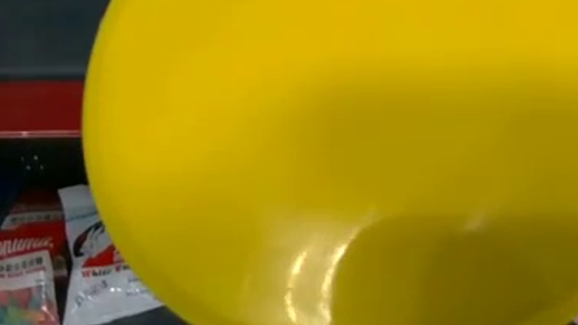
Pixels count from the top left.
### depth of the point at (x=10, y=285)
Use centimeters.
That's 71.4 centimeters.

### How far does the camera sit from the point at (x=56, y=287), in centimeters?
71.6 centimeters.

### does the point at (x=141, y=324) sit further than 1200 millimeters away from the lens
no

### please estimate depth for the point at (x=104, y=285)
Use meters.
I'd estimate 0.701 meters.

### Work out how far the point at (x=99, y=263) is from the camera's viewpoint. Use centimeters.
Roughly 71.5 centimeters from the viewpoint.

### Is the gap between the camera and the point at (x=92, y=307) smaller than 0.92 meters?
yes

